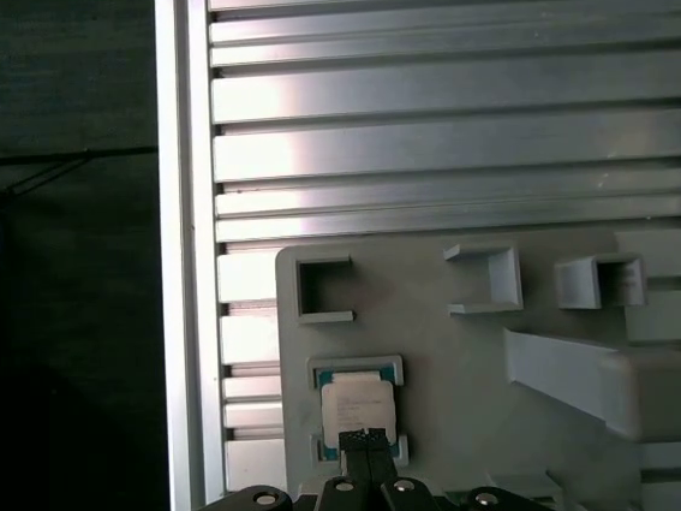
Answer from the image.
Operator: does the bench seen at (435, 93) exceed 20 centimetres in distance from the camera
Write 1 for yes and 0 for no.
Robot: 1
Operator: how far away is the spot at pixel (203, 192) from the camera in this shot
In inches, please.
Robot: 12.5 inches.
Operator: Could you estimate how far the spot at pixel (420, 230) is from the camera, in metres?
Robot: 0.312 metres.
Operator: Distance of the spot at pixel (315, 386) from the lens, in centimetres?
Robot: 28.4 centimetres.
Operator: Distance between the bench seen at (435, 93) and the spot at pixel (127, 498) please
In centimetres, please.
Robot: 118.4 centimetres.
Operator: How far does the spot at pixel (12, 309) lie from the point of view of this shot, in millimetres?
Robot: 1150 millimetres.
